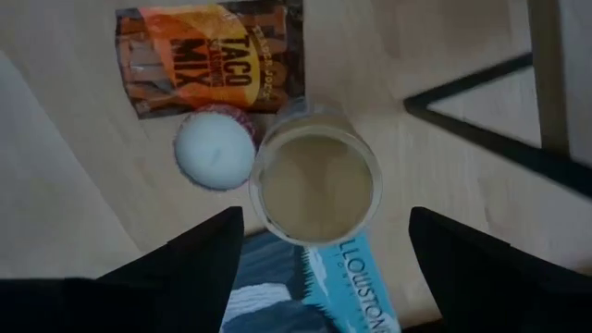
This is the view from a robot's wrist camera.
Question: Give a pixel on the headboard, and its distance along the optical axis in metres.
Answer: Can't see any headboard.

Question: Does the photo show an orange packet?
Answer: Yes.

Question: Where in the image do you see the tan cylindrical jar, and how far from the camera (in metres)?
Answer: (317, 185), 0.133 m

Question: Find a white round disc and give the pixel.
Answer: (215, 147)

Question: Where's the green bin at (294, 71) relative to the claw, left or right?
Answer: Not in this picture.

